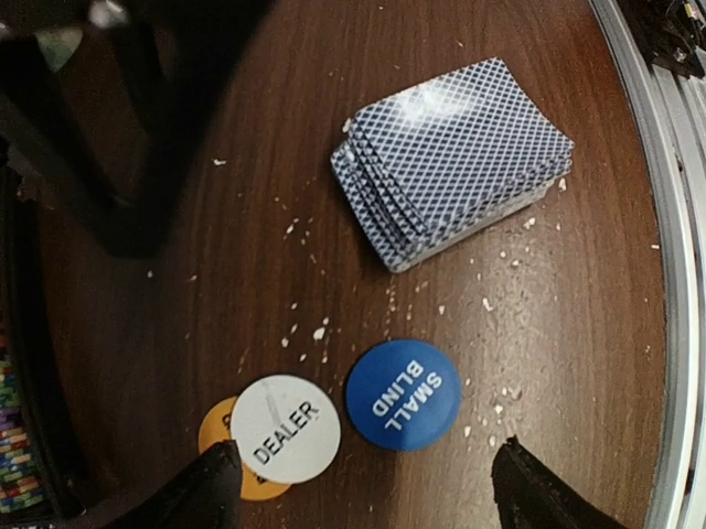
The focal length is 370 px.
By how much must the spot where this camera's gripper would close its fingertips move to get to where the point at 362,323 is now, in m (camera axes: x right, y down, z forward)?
(-0.001, -0.032, 0.066)

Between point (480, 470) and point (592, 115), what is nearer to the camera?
point (480, 470)

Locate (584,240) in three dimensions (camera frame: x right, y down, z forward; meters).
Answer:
(0.113, -0.018, 0.167)

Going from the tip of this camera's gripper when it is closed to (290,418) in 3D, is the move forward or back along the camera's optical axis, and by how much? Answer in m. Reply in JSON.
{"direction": "forward", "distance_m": 0.051}

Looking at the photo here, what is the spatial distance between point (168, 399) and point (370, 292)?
0.11 meters

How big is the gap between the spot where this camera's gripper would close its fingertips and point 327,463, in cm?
5.6

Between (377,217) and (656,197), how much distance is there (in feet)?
0.57

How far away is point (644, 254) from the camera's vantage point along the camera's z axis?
165mm

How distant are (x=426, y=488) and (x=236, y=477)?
91 mm

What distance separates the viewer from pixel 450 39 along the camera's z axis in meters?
0.19

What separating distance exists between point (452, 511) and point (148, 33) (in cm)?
22.6

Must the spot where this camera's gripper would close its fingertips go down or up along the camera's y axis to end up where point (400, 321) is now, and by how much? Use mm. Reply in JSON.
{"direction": "up", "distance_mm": 32}

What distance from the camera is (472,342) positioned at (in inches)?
6.19

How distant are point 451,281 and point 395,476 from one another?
9.1cm

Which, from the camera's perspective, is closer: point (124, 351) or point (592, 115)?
point (124, 351)

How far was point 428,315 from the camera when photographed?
0.16 m

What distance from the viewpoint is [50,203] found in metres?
0.17

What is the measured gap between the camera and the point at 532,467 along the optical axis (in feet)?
0.24

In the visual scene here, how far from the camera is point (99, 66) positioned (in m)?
0.20

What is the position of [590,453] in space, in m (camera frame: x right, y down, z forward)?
(0.112, 0.088, 0.145)

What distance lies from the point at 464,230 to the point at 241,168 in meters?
0.11

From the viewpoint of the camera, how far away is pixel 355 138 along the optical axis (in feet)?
0.50

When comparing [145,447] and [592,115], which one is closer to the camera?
[145,447]

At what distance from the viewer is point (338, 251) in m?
0.17

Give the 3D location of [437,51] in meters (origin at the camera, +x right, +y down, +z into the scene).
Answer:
(0.044, -0.134, 0.191)
